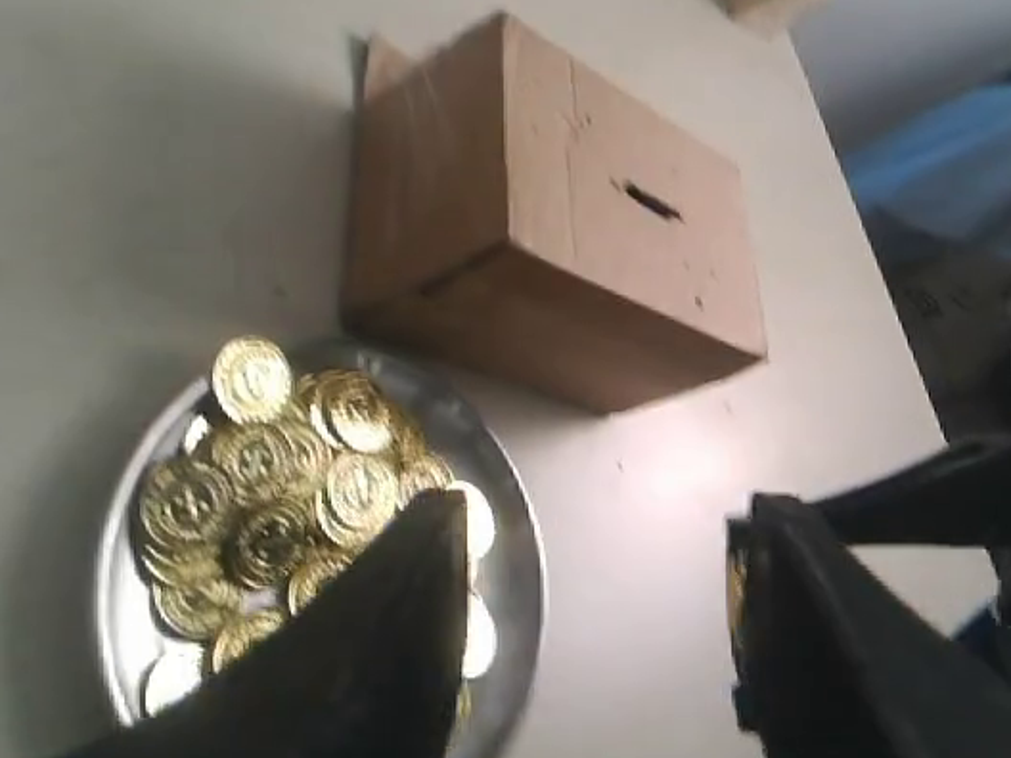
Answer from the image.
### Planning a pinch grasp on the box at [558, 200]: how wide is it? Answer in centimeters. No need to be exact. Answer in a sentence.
In reality, the box at [558, 200] is 16 centimeters wide.

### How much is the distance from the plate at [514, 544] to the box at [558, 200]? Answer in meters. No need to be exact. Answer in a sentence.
The plate at [514, 544] and the box at [558, 200] sit about 0.16 meters from each other.

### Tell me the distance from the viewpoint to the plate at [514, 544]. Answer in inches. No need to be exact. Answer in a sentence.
The estimated depth of the plate at [514, 544] from the camera is 17 inches.

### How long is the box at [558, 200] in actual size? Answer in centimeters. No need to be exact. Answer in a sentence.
At full length, the box at [558, 200] measures close to 22 centimeters.

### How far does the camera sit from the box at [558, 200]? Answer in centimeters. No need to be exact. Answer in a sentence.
The range from the camera to the box at [558, 200] is 40 centimeters.

